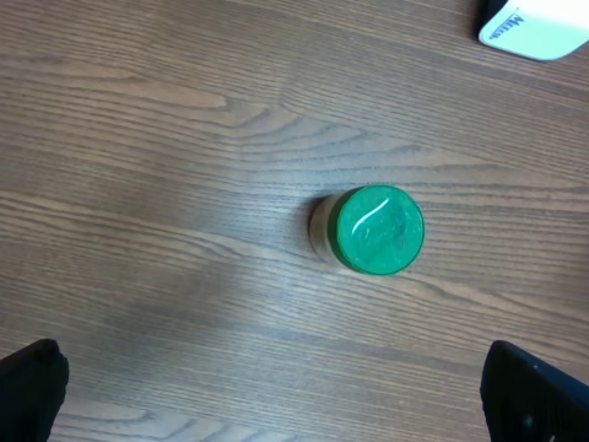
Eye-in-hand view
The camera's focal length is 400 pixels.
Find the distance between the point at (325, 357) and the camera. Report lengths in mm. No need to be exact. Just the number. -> 365
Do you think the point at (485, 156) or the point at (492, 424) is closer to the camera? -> point at (492, 424)
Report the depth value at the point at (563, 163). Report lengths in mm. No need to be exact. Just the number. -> 416
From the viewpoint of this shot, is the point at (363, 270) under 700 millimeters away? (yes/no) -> Yes
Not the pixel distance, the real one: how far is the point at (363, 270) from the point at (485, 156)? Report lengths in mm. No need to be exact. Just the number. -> 201
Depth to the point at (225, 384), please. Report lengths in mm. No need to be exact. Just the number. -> 347
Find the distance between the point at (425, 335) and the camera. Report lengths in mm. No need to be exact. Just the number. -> 384
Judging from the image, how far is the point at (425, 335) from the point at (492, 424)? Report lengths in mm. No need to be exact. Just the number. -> 313
